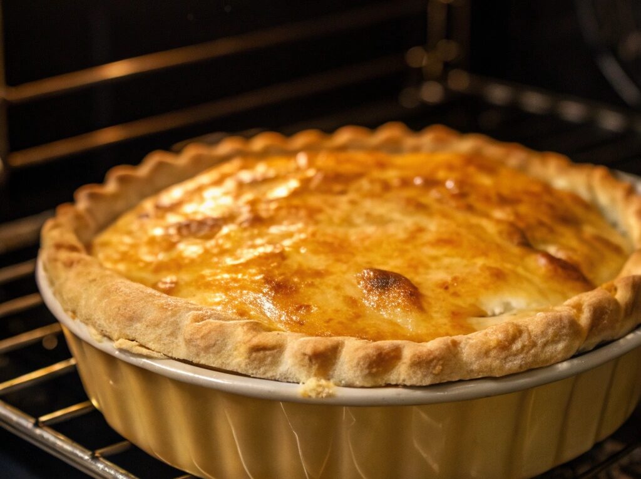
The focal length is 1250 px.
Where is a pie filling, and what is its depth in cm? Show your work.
Position in the image: (368, 243)
Endpoints: (95, 240), (630, 247)
Size in the image = √((630 - 95)² + (247 - 240)²) = 535 px
Physical size ≈ 21.5 cm
Depth = focal length × physical size / size in the image = 1250 × 21.5 / 535 = 50.2 cm
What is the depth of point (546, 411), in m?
0.434
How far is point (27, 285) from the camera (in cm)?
61.6
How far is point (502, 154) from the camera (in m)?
0.599
